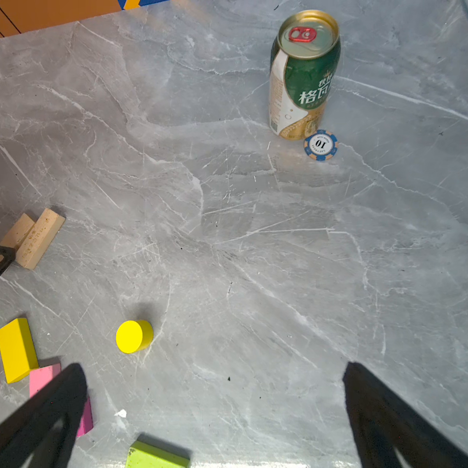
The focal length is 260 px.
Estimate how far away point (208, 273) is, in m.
0.310
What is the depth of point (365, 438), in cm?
8.2
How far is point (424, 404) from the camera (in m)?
0.244
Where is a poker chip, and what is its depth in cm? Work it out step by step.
Position in the image: (319, 145)
Edge pixels: (310, 156), (332, 134)
Span in the image = √((332 - 310)² + (156 - 134)²) = 31 px
Actual span ≈ 4.0 cm
Distance = focal length · actual span / span in the image = 260 · 4.0 / 31 = 33.5 cm
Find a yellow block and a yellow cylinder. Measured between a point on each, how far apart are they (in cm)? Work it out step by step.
Yellow block: at (15, 338), depth ≈ 31.2 cm
Yellow cylinder: at (135, 334), depth ≈ 27.4 cm
Offset in the image plane ≈ 15.4 cm
Depth offset = 31.2 - 27.4 = 3.8 cm
Distance = √(offset in the image plane² + depth offset²) = √(15.4² + 3.8²) = 15.9 cm
